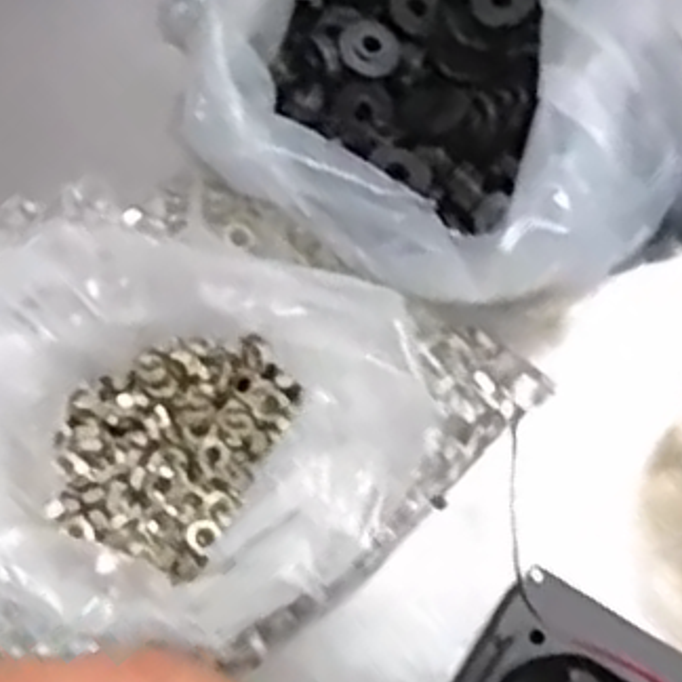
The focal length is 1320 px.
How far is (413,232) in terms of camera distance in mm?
368

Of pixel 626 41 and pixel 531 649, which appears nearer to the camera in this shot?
pixel 531 649

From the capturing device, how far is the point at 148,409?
39.1 cm

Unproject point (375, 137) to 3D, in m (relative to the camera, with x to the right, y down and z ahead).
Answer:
(0.010, -0.061, 0.412)

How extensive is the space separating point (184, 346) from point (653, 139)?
0.15 meters

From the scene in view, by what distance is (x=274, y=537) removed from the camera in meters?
0.33

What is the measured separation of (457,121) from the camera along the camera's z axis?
41.0 centimetres

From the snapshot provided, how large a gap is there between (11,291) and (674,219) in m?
0.20

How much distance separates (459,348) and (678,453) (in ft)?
0.26

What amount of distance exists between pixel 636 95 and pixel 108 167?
21.4cm

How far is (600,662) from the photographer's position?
0.34 metres

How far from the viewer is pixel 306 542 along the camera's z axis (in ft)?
1.06

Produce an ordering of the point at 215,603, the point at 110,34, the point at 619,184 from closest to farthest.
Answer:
the point at 215,603
the point at 619,184
the point at 110,34

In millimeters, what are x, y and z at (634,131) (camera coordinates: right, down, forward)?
(84, -59, 388)

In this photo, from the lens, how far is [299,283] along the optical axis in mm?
343

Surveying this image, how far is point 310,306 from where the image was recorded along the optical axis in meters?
0.34

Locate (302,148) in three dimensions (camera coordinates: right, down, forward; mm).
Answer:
(-11, -54, 379)

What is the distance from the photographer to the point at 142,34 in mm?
496

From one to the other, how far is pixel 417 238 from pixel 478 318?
3.6cm

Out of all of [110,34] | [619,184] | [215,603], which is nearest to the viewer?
[215,603]

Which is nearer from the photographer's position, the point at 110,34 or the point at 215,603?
the point at 215,603

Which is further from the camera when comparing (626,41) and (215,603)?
(626,41)

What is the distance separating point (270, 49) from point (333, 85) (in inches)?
0.89
